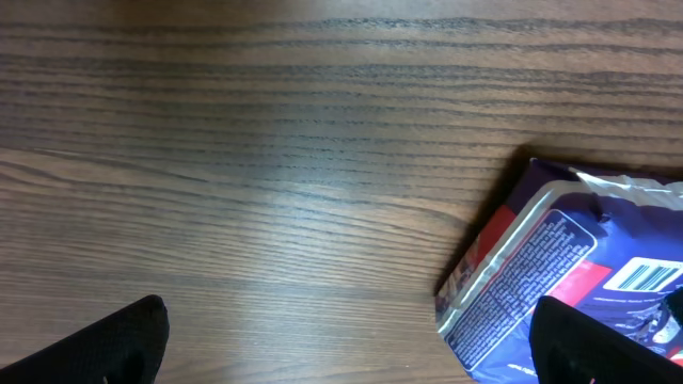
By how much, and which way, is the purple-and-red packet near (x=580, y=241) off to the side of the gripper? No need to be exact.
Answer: Looks like 10cm right.
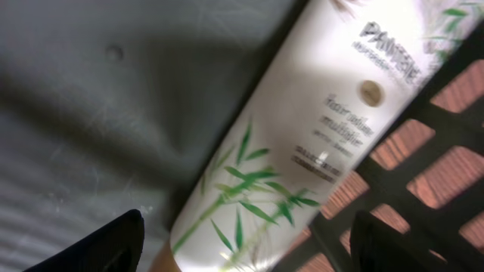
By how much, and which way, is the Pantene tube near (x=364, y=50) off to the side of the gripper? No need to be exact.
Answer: Looks like 4cm right.
